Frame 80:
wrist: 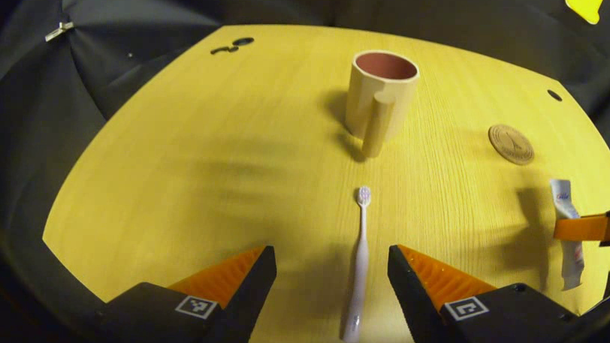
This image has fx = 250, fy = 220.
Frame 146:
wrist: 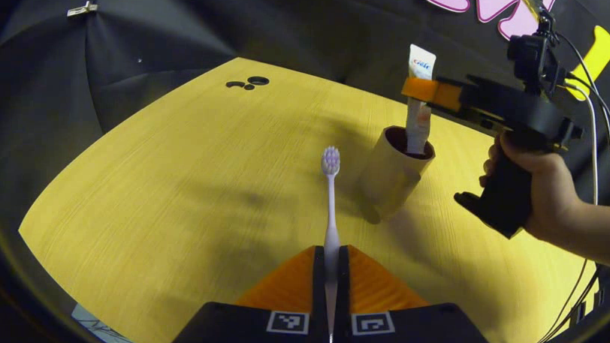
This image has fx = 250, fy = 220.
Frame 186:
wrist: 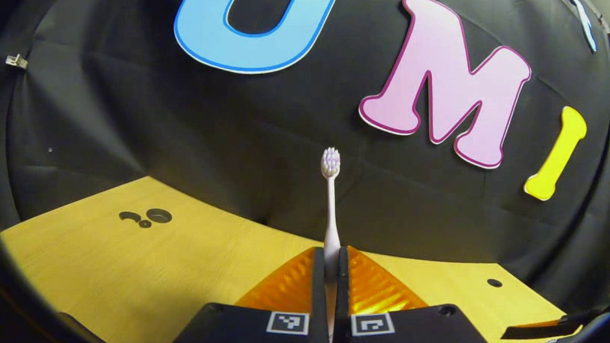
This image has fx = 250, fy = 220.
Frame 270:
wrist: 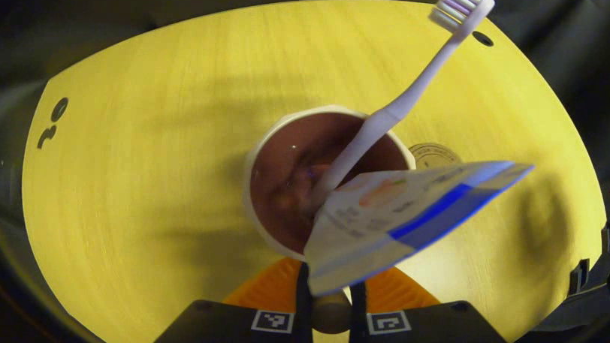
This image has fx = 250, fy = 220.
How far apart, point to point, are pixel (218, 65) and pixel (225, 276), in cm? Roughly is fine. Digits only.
26
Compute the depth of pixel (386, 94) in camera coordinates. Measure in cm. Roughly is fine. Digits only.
25
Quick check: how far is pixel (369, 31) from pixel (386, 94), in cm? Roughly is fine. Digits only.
13
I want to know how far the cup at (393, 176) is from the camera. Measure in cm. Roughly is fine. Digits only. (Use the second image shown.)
27
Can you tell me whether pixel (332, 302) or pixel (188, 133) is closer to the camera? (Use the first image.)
pixel (332, 302)
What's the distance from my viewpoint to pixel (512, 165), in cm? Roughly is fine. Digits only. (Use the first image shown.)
25
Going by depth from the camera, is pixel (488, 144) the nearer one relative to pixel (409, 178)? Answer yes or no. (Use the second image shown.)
no
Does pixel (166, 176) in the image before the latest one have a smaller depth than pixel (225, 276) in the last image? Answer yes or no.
no
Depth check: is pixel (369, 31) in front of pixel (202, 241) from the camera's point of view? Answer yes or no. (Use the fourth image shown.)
no
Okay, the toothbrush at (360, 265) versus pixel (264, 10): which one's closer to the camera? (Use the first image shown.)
toothbrush at (360, 265)
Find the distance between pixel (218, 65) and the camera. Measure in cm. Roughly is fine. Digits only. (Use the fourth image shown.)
25
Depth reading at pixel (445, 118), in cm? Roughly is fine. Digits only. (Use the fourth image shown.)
24
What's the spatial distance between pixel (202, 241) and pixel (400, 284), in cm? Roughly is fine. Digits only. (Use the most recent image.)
18
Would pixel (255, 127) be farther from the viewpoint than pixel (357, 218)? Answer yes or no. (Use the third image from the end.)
yes
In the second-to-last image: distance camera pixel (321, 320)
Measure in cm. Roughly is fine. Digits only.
7
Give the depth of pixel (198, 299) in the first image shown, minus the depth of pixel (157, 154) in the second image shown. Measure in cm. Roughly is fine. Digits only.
-23
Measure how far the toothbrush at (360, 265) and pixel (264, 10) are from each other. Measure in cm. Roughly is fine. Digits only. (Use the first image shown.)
63
